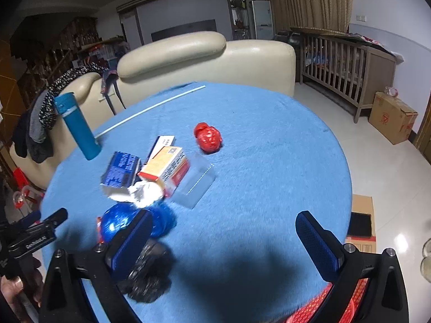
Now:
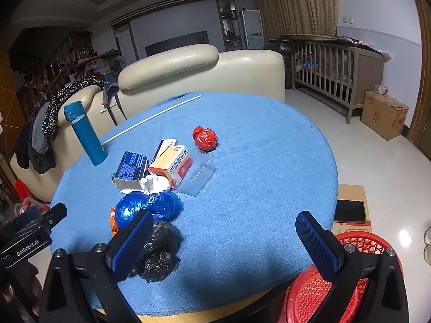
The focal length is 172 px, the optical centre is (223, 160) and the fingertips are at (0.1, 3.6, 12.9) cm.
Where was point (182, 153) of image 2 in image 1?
[178, 156]
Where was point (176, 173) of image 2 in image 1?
[170, 181]
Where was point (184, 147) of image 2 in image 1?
[181, 148]
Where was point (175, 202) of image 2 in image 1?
[167, 218]
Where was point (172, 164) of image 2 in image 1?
[166, 171]
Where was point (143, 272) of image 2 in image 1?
[131, 294]
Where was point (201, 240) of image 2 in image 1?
[196, 262]
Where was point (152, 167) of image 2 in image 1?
[143, 172]
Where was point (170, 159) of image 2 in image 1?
[163, 163]
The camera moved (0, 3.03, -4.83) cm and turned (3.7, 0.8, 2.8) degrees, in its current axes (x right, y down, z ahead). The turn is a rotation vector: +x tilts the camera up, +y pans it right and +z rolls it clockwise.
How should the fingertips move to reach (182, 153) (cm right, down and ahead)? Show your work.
Same point in image 1: (178, 156)
Lens distortion: small
Without the rotation = (178, 156) rotated by (-3.7, -0.8, -2.8) degrees = (176, 169)
Disparity in y = 169 - 153 = 16 px
Pixels from centre = 169 - 160 = 9 px
Depth = (focal length * move down - pixels from centre * move ahead) / disparity = (172 * 3.03 - 9 * (-4.83)) / 16 = (521.16 - (-43.47)) / 16 = 564.63 / 16 = 35.3 cm
Right of the camera = (x - centre x) * depth / focal length = (182 - 223) * 35.3 / 172 = -8.4 cm
Down from the camera = (y - centre y) * depth / focal length = (153 - 160) * 35.3 / 172 = -1.4 cm
From the fingertips = (right, down, depth) - fingertips = (-8.4, -1.4, 35.3) - (0.1, 3.6, 12.9) = (-8.5, -5.0, 22.4) cm
Between the fingers? no
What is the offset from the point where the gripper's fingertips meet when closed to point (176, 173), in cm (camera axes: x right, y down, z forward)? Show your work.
Same point in image 1: (170, 181)
Lens distortion: small
Without the rotation = (170, 181) rotated by (-3.7, -0.8, -2.8) degrees = (168, 195)
Disparity in y = 195 - 173 = 22 px
Pixels from centre = 195 - 160 = 35 px
Depth = (focal length * move down - pixels from centre * move ahead) / disparity = (172 * 3.03 - 35 * (-4.83)) / 22 = (521.16 - (-169.05)) / 22 = 690.21 / 22 = 31.4 cm
Right of the camera ≈ -8.8 cm
Down from the camera ≈ 2.6 cm
From the fingertips = (right, down, depth) - fingertips = (-8.8, 2.6, 31.4) - (0.1, 3.6, 12.9) = (-8.9, -1.0, 18.5) cm
Between the fingers? no
